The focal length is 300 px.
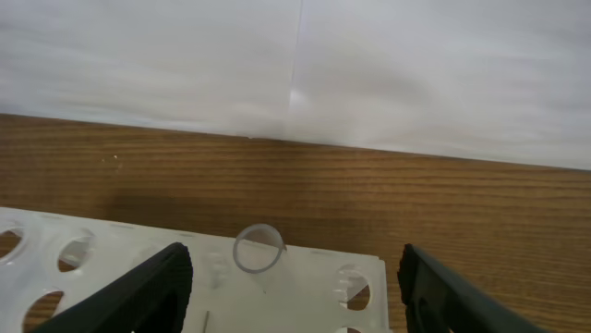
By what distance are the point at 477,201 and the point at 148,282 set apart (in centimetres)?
28.9

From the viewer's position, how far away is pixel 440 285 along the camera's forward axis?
0.072m

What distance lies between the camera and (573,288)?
0.774ft

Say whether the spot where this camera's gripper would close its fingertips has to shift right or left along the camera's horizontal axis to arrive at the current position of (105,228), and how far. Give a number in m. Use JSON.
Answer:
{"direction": "left", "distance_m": 0.085}

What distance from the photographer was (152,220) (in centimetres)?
23.7

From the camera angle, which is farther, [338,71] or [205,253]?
[338,71]

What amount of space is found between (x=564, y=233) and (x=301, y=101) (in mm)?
259

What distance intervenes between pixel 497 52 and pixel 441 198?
0.412 ft

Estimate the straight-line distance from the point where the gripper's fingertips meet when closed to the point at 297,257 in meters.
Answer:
0.038

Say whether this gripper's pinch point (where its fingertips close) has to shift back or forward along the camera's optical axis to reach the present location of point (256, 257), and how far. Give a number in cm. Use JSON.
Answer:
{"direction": "forward", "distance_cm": 3.4}

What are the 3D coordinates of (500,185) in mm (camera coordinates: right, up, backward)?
(200, -15, -290)

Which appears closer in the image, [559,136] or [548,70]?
[548,70]

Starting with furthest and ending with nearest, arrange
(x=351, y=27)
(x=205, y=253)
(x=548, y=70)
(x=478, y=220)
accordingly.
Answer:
(x=478, y=220)
(x=548, y=70)
(x=351, y=27)
(x=205, y=253)

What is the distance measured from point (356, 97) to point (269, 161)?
0.316 ft

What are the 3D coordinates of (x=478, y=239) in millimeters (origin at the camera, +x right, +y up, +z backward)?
(156, -59, -254)

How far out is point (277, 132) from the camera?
0.952 ft

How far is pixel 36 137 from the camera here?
0.901 ft

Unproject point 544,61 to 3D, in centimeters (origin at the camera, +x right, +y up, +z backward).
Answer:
(18.6, 8.0, -22.3)

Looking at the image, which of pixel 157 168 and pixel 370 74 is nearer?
pixel 370 74

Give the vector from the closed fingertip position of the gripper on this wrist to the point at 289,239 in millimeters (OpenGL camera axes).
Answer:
(-4, -24, -139)

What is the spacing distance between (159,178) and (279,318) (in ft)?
0.602

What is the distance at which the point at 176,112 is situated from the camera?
0.906 feet

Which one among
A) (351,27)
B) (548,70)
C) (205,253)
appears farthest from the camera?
(548,70)

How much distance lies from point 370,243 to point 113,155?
0.776 feet

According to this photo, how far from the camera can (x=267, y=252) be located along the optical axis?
13.5 centimetres

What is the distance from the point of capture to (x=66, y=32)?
21.8 centimetres

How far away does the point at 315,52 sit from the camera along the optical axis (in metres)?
0.224
